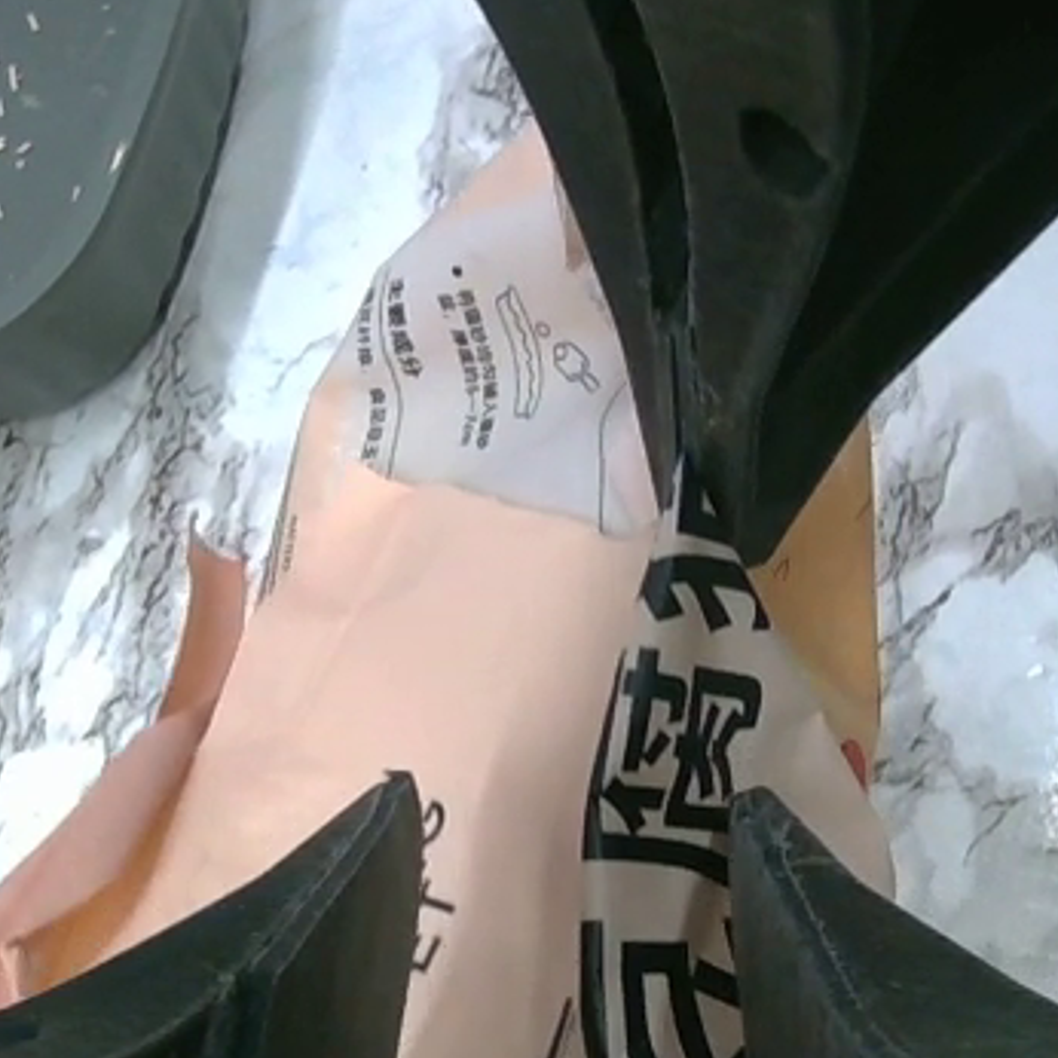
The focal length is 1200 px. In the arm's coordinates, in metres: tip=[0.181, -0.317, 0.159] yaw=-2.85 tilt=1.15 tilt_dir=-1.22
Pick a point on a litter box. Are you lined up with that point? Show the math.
Litter box: pixel (114, 19)
Where the gripper would land if lowered vertically: (587, 833)
Gap right in the picture ≈ -0.168 m
Gap up in the picture ≈ 0.271 m
Picture right, in the arm's axes = (cos(yaw), sin(yaw)) = (cos(-2.85), sin(-2.85)) = (-0.958, -0.287)
Picture up, in the arm's axes = (-sin(yaw), cos(yaw)) = (0.287, -0.958)
Move = gap right * picture right + gap up * picture up = -0.168 * (-0.958, -0.287) + 0.271 * (0.287, -0.958) = (0.239, -0.211) m
Target = tip + move = (0.181, -0.317) + (0.239, -0.211) = (0.420, -0.528) m
Distance to move = sqrt(0.239^2 + (-0.211)^2) = 0.319 m
Lined up (within 0.02 m)? 0.319 >= 0.02, so no
